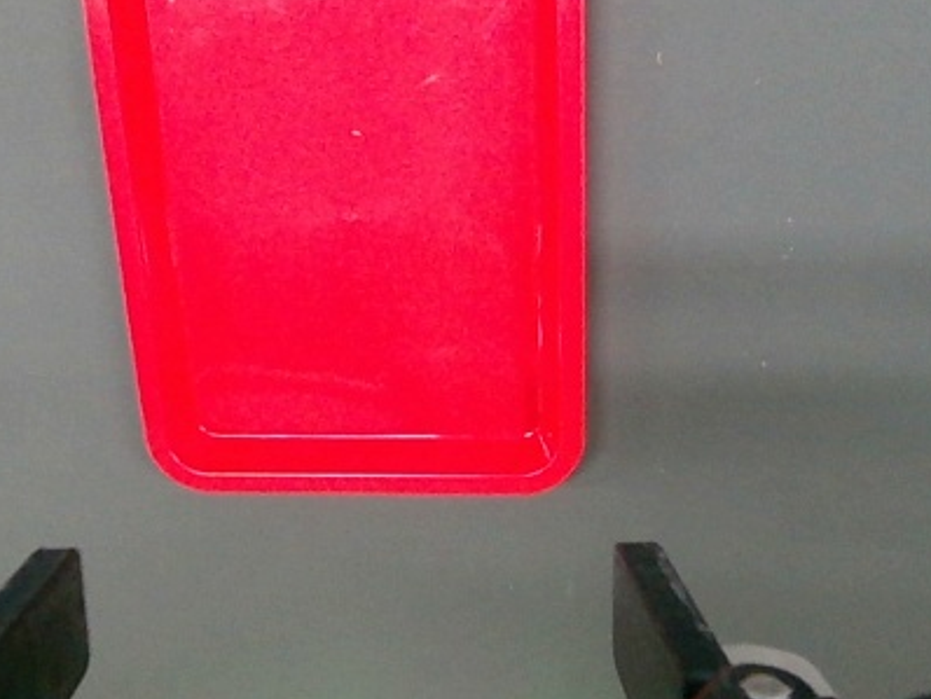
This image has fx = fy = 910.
Q1. Forward distance along the tool axis, fingertips to the red tray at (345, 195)? Tell me briefly.
A1. 368 millimeters or so.

Q2. By how much, and which way, is the red tray off to the side of the gripper? Tell me briefly.
A2. Something like 28 millimeters left.

Q3. wrist cam: the red tray above or below the jaws' center line, how far
Answer in a sentence.
A3. Nudge it 69 millimeters up.

